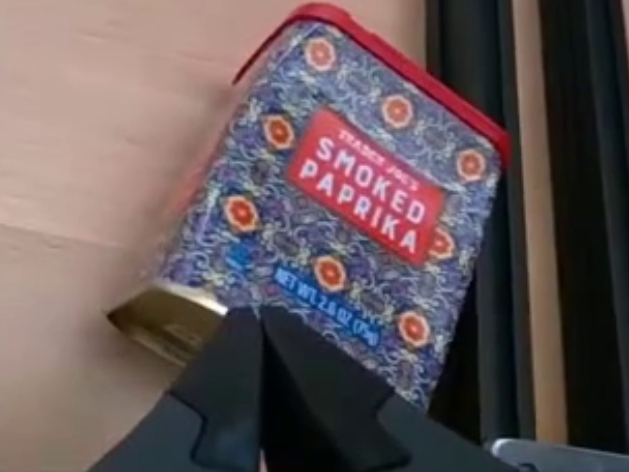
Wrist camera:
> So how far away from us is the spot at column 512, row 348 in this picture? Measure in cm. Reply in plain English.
The z-distance from the camera to the spot at column 512, row 348 is 19.6 centimetres.
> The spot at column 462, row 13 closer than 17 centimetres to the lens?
no
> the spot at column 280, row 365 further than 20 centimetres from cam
no
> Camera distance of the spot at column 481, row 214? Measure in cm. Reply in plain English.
Relative to the camera, the spot at column 481, row 214 sits at a depth of 17.7 centimetres.
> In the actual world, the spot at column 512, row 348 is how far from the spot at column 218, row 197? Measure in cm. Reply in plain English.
A string stretched from the spot at column 512, row 348 to the spot at column 218, row 197 would measure 10.1 centimetres.
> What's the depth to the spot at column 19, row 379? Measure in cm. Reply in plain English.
The spot at column 19, row 379 is at a depth of 14.5 centimetres.
